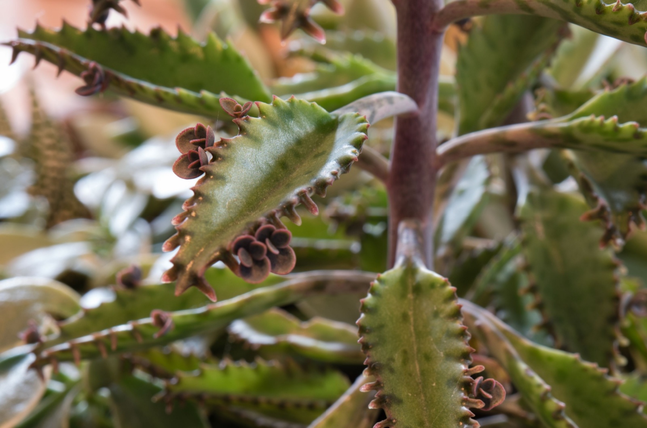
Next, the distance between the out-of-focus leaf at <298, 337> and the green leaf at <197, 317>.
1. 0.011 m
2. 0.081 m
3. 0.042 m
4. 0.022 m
3

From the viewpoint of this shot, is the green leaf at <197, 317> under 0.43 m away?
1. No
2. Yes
2

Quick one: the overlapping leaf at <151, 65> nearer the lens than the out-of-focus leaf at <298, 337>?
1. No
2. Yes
2

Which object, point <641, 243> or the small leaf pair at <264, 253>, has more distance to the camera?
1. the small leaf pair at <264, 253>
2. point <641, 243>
2

